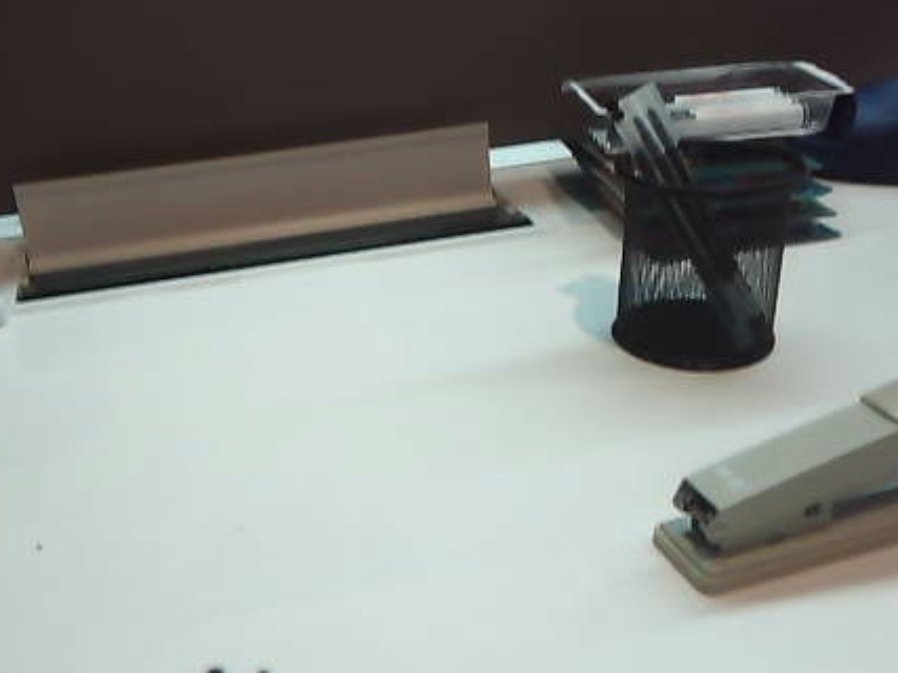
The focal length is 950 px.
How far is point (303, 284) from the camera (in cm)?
63.8
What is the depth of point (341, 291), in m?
0.621
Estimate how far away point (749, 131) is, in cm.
64.8
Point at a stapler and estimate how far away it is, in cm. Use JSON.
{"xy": [880, 474], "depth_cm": 35.8}
